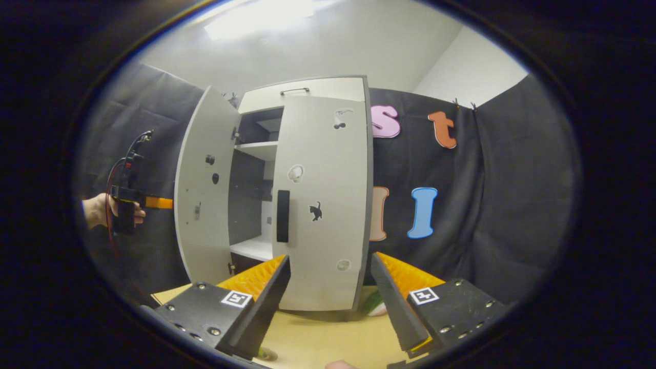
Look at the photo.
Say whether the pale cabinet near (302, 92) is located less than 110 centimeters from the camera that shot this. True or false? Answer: true
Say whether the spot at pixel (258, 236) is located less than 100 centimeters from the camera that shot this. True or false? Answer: true
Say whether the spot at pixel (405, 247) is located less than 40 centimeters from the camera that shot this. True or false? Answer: false
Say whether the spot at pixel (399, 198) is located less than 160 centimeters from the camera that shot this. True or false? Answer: true
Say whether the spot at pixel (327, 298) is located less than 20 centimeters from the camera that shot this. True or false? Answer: false
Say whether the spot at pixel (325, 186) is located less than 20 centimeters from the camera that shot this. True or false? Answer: false
